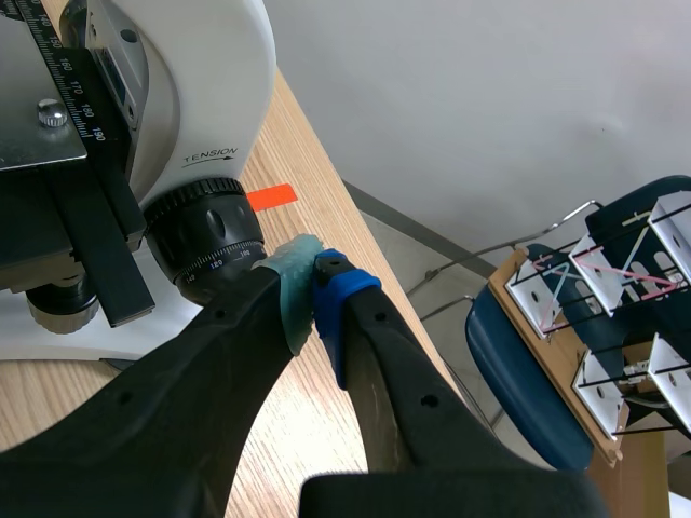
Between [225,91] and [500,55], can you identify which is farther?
[500,55]

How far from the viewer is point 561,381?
987mm

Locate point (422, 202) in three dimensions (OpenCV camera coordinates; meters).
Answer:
(0.232, -0.180, 1.404)

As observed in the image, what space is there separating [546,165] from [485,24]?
472mm

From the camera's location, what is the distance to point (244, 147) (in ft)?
0.664

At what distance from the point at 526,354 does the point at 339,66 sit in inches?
32.24

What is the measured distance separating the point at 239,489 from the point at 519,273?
90.7cm

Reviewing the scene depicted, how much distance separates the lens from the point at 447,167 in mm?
1264

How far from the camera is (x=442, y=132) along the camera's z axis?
3.792 feet

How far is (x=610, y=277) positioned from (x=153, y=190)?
103.2 centimetres

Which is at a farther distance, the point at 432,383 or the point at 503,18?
the point at 503,18

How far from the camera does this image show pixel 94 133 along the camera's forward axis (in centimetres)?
15.1

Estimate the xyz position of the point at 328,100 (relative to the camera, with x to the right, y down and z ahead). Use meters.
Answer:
(-0.062, -0.407, 1.101)

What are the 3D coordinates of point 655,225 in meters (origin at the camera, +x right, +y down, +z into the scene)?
(0.598, -0.062, 0.822)

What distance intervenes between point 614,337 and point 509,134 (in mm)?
613

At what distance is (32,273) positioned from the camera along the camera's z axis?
132 millimetres

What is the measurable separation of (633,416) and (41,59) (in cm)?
141.4

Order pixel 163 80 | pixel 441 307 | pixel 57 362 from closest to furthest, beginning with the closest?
pixel 163 80 < pixel 57 362 < pixel 441 307

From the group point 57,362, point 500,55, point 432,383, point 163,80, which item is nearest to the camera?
point 432,383

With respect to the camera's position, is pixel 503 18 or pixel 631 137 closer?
pixel 503 18

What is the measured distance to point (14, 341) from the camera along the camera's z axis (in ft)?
0.729

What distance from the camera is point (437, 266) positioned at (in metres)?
1.586

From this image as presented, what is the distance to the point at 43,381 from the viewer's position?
26.3 cm
